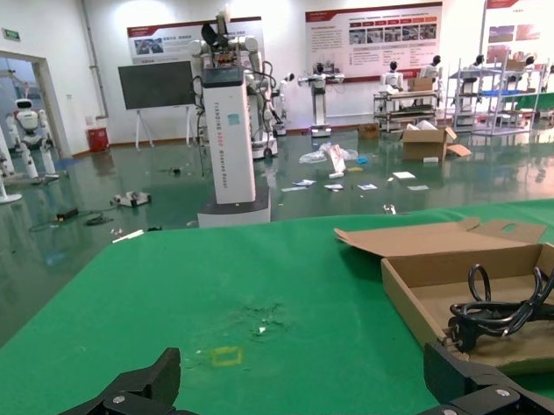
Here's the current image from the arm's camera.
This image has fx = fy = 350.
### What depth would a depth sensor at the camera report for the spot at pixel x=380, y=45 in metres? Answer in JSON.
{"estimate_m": 6.21}

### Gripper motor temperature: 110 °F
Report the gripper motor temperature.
110 °F

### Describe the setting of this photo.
An indoor robotics lab or workshop.

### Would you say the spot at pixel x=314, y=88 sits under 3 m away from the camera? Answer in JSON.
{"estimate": false}

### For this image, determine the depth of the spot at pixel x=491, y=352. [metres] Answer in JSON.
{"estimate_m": 0.39}

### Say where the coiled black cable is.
The coiled black cable is in the open cardboard box.

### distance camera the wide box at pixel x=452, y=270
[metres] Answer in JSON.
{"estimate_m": 0.53}

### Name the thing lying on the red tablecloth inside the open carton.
The tablecloth is green, not red; a black cable is in the carton.

